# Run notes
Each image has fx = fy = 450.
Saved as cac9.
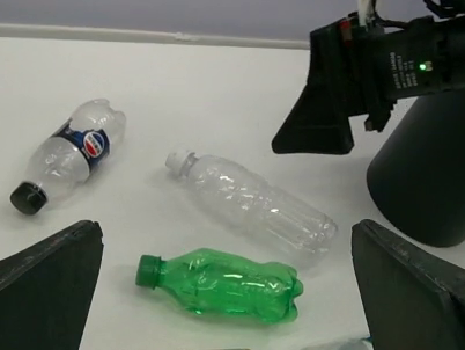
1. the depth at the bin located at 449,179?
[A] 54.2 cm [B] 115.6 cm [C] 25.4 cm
[A] 54.2 cm
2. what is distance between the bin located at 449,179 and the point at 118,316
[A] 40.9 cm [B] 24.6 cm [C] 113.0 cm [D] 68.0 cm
[A] 40.9 cm
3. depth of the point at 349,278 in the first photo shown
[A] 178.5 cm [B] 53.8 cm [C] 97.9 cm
[B] 53.8 cm
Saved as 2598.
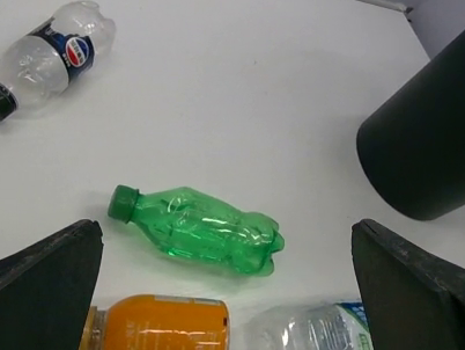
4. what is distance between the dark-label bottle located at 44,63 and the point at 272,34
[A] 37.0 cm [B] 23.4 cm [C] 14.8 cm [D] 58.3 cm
[A] 37.0 cm
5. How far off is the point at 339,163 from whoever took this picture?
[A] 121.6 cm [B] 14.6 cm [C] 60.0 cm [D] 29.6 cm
[C] 60.0 cm
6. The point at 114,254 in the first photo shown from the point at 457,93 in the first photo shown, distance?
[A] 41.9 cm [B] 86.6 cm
[A] 41.9 cm
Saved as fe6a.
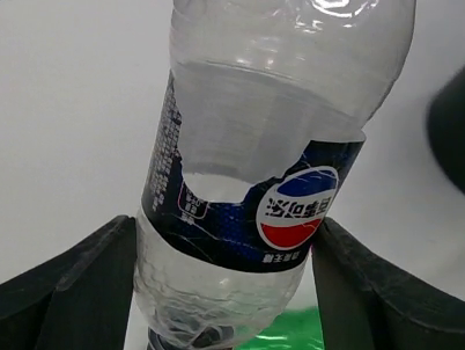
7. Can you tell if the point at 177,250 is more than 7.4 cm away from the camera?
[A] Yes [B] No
[A] Yes
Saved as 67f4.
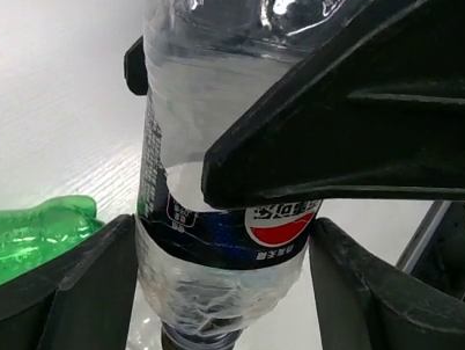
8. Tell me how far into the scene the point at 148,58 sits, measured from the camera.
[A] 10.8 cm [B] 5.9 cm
[A] 10.8 cm
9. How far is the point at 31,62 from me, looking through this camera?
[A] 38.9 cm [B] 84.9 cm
[A] 38.9 cm
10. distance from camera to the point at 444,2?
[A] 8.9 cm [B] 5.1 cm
[A] 8.9 cm
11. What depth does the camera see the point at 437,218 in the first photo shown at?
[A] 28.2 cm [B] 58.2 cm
[B] 58.2 cm
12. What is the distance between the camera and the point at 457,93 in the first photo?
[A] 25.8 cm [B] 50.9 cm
[B] 50.9 cm
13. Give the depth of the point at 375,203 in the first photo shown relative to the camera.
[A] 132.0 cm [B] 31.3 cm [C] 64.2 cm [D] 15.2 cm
[C] 64.2 cm
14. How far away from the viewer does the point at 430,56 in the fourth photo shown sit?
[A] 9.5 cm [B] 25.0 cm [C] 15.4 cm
[A] 9.5 cm
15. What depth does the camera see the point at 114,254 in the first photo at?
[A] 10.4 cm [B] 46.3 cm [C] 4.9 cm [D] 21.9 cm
[B] 46.3 cm
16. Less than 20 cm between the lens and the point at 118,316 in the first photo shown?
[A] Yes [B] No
[B] No
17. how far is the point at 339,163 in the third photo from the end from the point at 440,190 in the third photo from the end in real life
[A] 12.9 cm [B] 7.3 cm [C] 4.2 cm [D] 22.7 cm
[A] 12.9 cm
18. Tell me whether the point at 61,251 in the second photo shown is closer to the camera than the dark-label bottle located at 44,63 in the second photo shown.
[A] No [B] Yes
[B] Yes
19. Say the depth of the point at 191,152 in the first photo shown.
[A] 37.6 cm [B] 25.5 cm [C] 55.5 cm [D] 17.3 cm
[C] 55.5 cm
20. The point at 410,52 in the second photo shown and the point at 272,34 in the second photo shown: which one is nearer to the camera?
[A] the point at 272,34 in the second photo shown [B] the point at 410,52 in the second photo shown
[A] the point at 272,34 in the second photo shown
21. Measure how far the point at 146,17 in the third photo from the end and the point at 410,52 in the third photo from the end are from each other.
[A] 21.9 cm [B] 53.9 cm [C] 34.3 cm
[B] 53.9 cm
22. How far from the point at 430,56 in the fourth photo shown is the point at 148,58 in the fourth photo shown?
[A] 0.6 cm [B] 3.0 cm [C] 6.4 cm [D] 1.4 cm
[C] 6.4 cm
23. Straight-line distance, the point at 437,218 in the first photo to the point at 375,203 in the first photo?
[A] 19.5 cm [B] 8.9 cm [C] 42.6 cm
[B] 8.9 cm
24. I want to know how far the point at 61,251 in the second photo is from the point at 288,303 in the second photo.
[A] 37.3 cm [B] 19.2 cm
[A] 37.3 cm
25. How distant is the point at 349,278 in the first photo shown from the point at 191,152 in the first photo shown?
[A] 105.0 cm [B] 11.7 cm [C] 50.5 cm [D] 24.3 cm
[D] 24.3 cm
